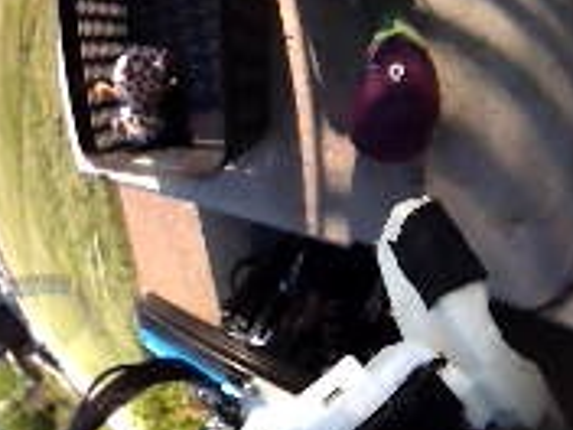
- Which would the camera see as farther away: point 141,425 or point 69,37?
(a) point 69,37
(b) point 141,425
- b
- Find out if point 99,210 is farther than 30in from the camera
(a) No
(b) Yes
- b
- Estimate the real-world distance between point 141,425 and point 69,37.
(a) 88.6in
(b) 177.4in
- a
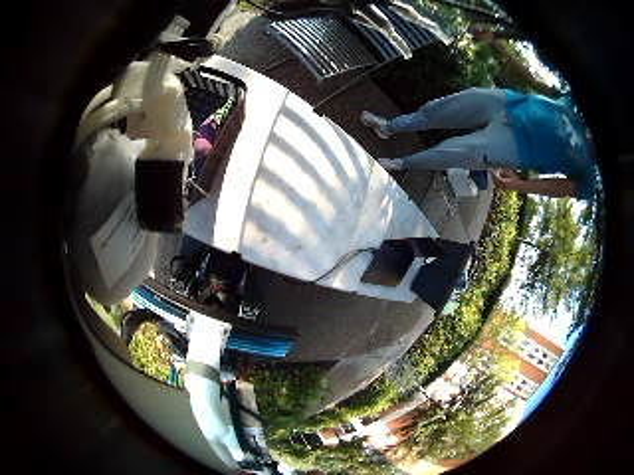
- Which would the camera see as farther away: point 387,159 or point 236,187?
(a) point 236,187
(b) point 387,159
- b
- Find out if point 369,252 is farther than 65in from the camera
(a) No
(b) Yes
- a
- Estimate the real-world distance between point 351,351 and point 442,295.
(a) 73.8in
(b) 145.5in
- a
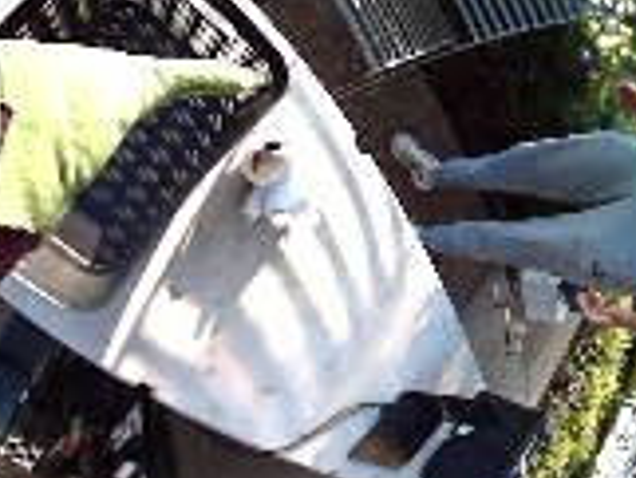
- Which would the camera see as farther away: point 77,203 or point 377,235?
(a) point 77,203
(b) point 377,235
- b
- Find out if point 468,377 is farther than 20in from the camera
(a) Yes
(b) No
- a
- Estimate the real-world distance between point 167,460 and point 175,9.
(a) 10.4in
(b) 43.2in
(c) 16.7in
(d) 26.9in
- d
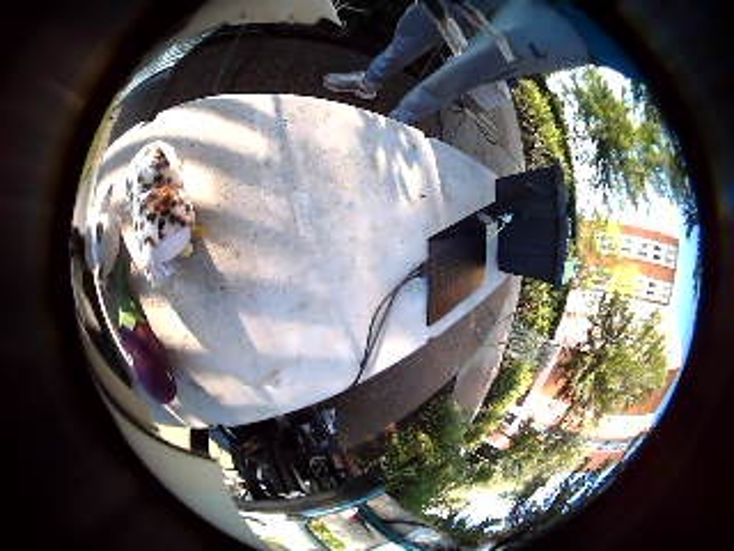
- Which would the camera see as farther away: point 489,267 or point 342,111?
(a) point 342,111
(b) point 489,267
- b
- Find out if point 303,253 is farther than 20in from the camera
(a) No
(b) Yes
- a
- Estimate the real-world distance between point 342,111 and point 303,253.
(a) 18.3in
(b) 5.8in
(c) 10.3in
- c
